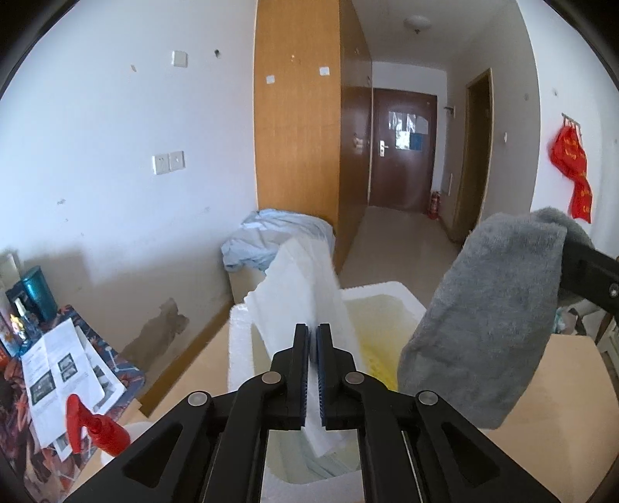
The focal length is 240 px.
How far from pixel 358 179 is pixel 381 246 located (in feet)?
2.441

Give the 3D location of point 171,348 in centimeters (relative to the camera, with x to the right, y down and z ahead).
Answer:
(-70.7, 39.7, 100.9)

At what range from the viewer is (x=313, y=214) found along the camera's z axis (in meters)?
1.562

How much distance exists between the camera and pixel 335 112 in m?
1.183

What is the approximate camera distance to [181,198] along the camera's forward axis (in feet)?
3.148

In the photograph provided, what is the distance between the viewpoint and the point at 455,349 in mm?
91

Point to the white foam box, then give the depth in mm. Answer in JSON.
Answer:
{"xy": [240, 329], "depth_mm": 184}

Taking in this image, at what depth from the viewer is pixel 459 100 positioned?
79.24 inches

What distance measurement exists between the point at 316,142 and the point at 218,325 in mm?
1285

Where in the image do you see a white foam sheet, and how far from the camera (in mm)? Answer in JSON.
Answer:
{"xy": [298, 286], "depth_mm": 141}

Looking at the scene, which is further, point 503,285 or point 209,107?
point 209,107

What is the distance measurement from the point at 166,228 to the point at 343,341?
104.4 cm

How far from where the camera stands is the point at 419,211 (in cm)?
355.8

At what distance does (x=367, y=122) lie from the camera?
261.7 centimetres

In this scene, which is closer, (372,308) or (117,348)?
(372,308)

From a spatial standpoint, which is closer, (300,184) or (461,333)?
(461,333)

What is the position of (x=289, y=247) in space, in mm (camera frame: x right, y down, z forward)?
(-14, -14, 156)

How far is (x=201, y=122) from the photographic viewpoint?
0.925 metres

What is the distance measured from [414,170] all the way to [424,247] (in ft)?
5.211
